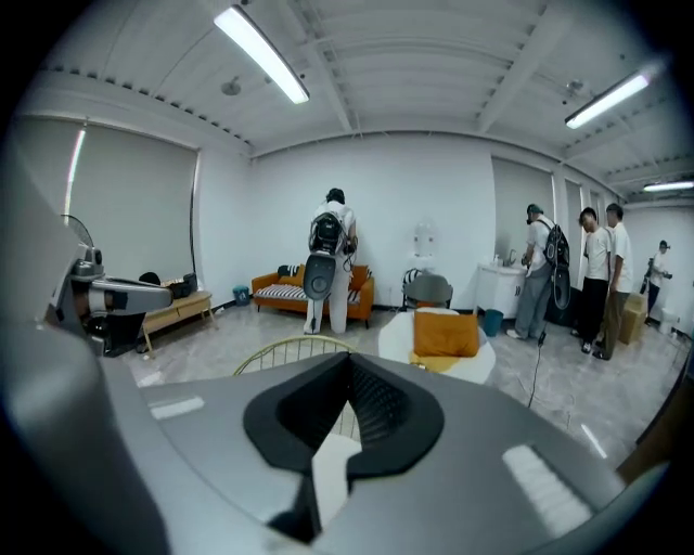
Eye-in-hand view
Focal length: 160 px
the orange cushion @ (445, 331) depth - 1.20 m.
